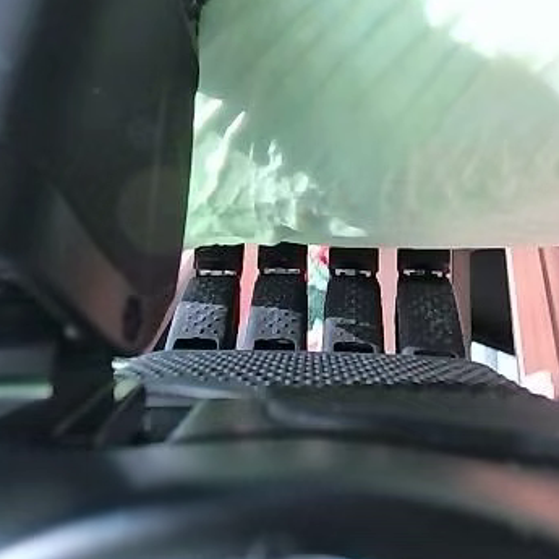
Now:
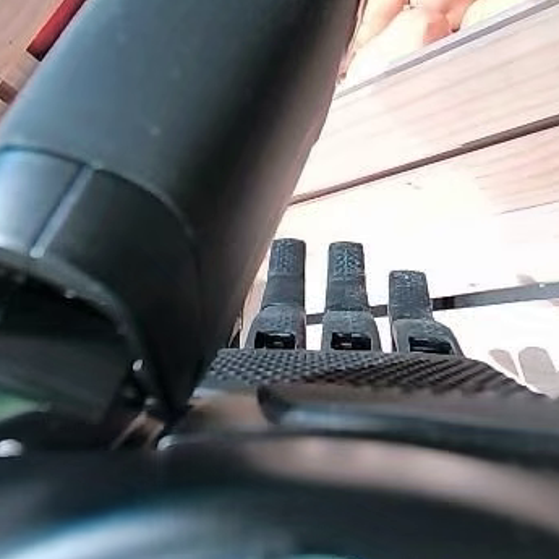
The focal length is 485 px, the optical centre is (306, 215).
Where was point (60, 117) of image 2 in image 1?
moved
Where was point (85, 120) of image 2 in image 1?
moved
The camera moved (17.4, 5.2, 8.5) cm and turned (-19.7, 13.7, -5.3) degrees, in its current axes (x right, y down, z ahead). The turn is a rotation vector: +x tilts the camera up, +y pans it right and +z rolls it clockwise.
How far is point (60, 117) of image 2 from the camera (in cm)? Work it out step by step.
Match in image 1: it moved, so can't triangulate
Estimated depth ≈ 5.1 cm
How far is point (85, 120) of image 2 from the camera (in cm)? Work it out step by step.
Match in image 1: it moved, so can't triangulate
Estimated depth ≈ 5.2 cm
